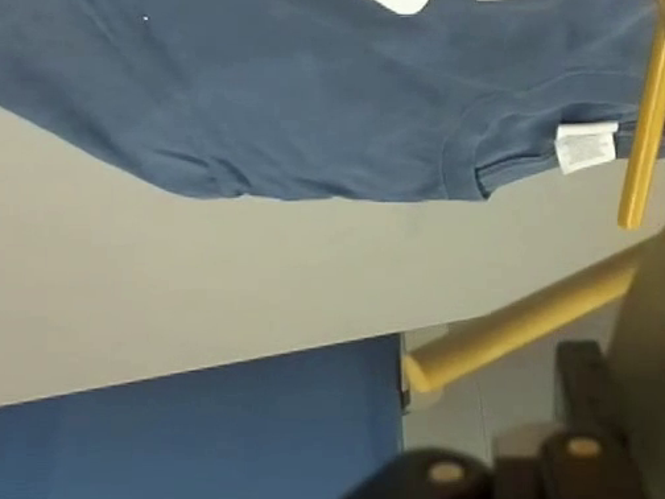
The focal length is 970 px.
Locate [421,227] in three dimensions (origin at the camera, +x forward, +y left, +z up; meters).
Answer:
(0.656, -0.061, 0.015)

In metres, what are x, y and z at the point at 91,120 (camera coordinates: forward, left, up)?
(0.542, 0.126, 0.068)

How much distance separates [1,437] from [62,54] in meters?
0.696

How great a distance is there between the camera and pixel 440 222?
650 mm

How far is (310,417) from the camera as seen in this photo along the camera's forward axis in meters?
1.040

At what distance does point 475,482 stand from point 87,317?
657mm

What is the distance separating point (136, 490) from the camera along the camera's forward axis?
1.044m

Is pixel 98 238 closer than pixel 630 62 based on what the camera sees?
No

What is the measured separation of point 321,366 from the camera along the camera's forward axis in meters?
1.057

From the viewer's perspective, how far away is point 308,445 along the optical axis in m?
1.030

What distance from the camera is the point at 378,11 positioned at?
0.483m

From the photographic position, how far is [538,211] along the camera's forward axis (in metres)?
0.644

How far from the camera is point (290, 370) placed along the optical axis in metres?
1.061

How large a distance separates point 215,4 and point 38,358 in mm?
419

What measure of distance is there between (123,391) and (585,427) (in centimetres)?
100.6

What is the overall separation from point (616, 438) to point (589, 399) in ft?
0.041

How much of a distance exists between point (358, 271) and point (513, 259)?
11.3 cm

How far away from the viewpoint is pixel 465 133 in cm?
56.4

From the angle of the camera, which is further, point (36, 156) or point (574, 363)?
point (36, 156)

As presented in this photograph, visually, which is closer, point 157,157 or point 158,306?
point 157,157

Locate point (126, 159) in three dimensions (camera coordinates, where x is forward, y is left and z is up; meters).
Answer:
(0.571, 0.114, 0.051)

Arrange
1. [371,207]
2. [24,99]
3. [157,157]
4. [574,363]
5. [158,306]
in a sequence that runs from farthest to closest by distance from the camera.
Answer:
[158,306]
[371,207]
[157,157]
[24,99]
[574,363]

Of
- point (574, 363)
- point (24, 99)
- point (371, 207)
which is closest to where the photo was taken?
point (574, 363)
